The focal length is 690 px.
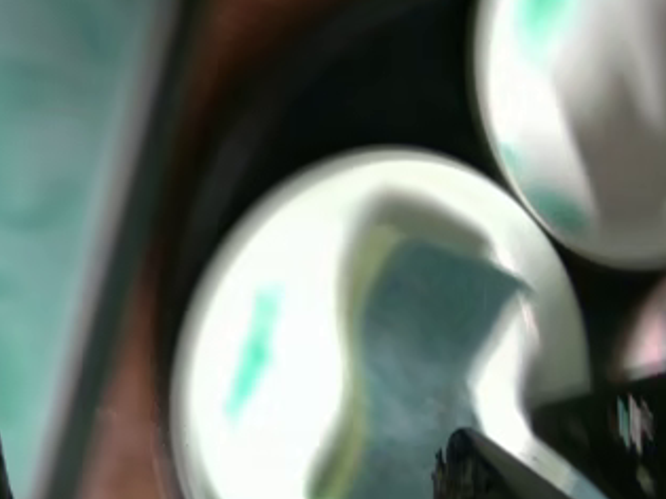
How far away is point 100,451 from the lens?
9.47 inches

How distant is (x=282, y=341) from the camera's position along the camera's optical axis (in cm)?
26.9

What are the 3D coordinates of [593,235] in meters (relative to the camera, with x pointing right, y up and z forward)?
(0.118, 0.007, 0.340)

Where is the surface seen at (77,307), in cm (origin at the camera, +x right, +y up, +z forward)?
(-9.1, -2.1, 23.5)

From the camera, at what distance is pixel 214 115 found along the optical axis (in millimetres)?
263

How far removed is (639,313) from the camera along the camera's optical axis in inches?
14.35

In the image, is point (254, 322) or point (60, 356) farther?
point (254, 322)

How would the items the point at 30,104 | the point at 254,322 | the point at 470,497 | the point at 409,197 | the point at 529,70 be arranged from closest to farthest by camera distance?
the point at 470,497 → the point at 30,104 → the point at 254,322 → the point at 409,197 → the point at 529,70

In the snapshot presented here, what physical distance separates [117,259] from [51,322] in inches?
1.26

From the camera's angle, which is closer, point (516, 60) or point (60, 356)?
point (60, 356)

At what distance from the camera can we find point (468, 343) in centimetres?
29.0

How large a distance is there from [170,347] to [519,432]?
16.7cm

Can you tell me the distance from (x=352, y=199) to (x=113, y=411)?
12.2 centimetres

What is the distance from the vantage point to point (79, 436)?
23.6 cm

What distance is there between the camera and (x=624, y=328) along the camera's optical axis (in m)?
0.361

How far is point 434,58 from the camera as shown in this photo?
309 mm

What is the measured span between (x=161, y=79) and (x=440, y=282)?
135 mm

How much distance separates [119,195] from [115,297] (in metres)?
0.037

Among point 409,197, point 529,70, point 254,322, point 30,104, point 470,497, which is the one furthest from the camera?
point 529,70

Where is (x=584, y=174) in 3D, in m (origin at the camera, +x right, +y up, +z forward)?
(0.115, 0.036, 0.342)

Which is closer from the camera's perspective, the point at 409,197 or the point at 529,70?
the point at 409,197

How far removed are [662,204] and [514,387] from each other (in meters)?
0.123

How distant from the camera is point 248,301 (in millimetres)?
258
